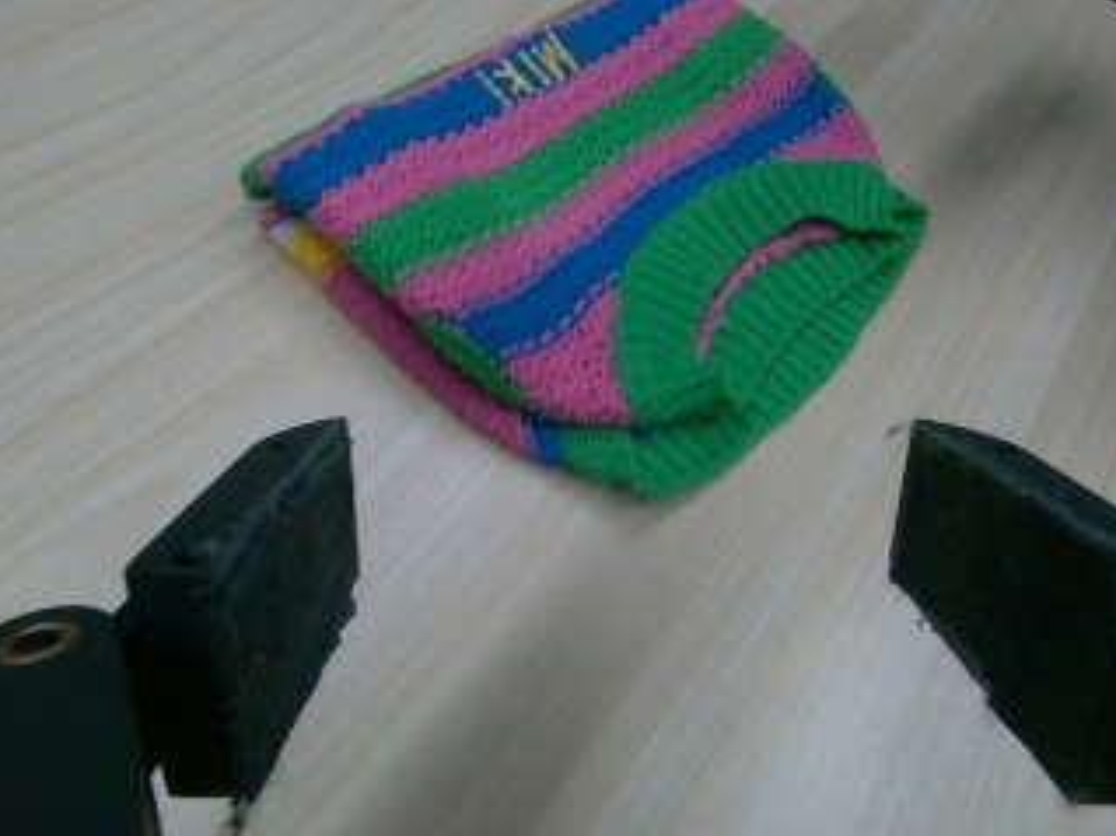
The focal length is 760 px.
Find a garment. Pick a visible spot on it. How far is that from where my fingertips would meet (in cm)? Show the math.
Where the fingertips would meet: at (624, 467), depth ≈ 11.4 cm
Garment: at (603, 222), depth ≈ 19.9 cm
Forward = object depth - fingertip depth = 19.9 - 11.4 = 8.5 cm
Right of the fingertips ≈ 0.2 cm
Down from the fingertips ≈ -5.8 cm
Straight-line distance = sqrt(forward^2 + right^2 + down^2) = sqrt(8.5^2 + 0.2^2 + (-5.8)^2) = 10.3 cm
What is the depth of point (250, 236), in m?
0.199
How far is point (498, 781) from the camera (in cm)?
14.1
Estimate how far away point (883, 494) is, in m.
0.187
